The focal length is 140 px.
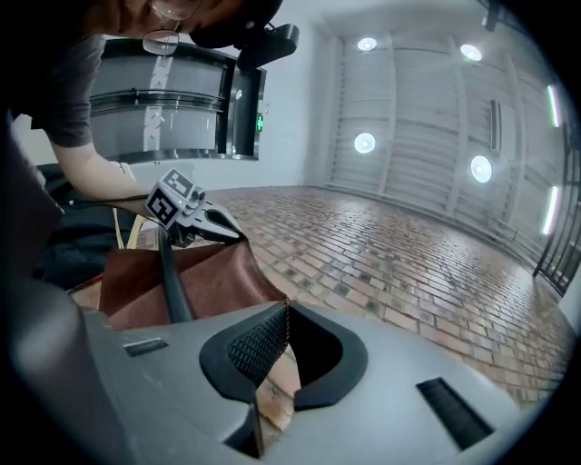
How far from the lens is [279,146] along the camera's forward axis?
2877mm

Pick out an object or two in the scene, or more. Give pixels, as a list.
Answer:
- rail (172,287)
- cloth (212,277)

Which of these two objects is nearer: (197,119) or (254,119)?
(197,119)

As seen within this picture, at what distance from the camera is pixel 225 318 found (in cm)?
7.8

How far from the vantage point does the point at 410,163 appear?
2.74 metres

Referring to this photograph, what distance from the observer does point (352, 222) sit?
1094mm

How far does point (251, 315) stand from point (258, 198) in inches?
64.88

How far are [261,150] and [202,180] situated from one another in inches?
53.19

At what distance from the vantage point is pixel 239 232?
289mm

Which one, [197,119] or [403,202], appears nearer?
[197,119]

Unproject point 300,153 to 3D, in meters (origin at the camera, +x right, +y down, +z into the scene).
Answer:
(0.256, -2.104, 3.418)

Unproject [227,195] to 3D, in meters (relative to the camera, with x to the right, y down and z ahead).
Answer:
(-0.836, -0.477, 1.694)

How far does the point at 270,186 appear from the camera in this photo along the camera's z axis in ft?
9.34

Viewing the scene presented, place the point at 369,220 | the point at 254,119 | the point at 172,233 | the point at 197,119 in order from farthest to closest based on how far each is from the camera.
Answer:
the point at 254,119, the point at 197,119, the point at 369,220, the point at 172,233

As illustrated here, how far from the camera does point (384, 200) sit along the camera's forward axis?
3.21m

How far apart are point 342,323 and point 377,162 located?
14.663 ft

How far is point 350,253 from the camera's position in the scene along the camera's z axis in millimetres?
640

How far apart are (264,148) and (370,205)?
237.1 centimetres
